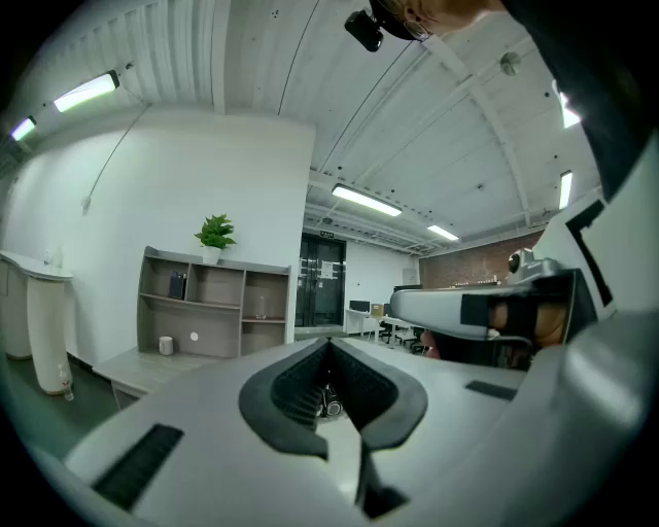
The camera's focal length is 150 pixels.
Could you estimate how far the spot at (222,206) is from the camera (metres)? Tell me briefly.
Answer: Estimated at 0.87 meters.
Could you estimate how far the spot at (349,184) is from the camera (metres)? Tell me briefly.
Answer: Estimated at 2.37 meters.
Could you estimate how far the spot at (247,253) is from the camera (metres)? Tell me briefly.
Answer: Estimated at 0.91 meters.
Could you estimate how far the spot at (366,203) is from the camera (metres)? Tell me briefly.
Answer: Estimated at 2.13 meters.
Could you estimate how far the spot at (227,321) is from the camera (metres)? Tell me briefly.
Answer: Estimated at 0.79 meters.
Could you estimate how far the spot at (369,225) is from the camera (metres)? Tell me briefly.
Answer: Estimated at 3.56 meters.
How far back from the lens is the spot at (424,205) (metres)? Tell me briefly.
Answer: 2.72 meters from the camera.
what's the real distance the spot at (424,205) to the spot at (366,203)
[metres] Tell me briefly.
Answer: roughly 1.52 meters
